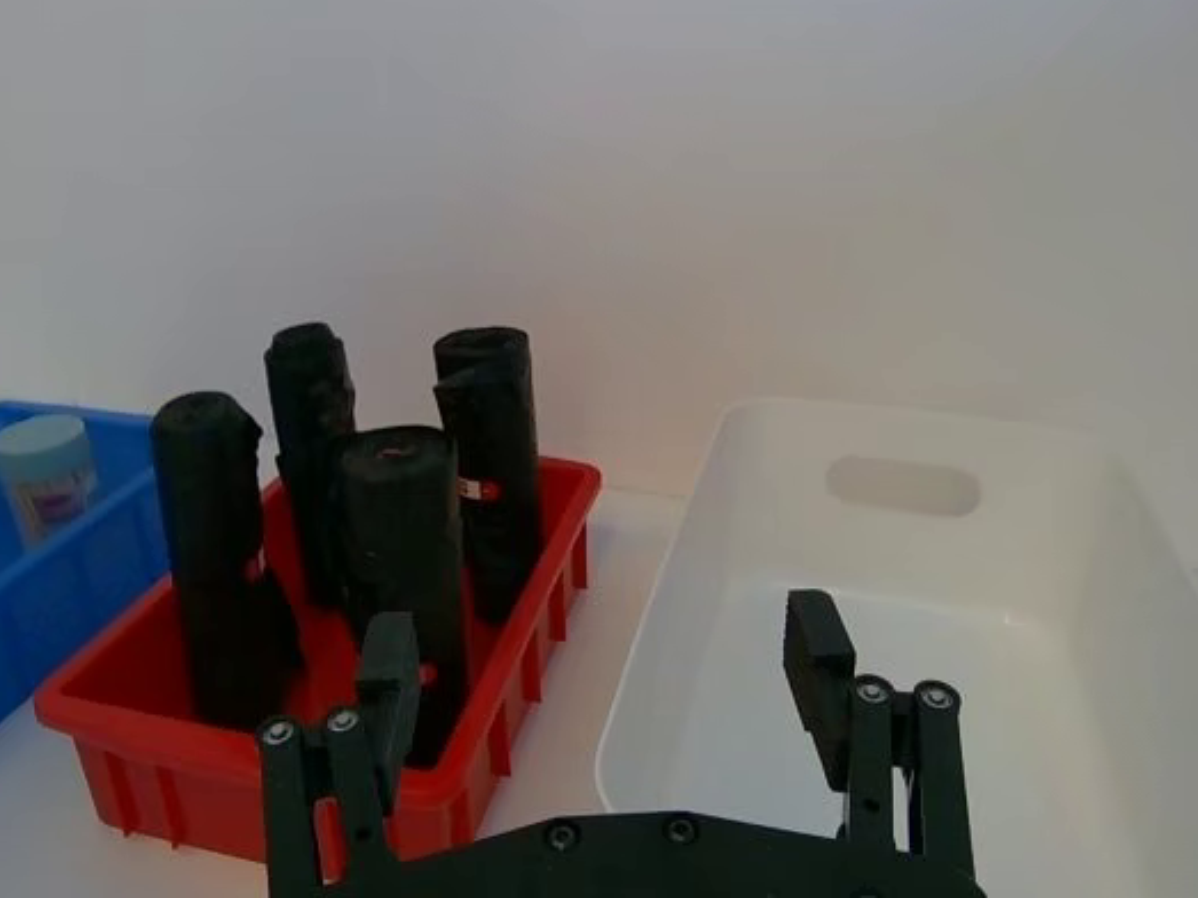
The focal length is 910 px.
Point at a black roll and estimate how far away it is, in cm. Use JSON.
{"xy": [241, 635], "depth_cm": 39.6}
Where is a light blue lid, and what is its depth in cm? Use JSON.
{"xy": [42, 450], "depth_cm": 50.9}
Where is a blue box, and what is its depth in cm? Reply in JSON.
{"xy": [17, 610], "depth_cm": 42.7}
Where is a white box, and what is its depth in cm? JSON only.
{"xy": [992, 560], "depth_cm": 47.8}
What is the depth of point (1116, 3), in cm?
44.4
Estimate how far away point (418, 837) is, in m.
0.329
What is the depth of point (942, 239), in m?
0.509
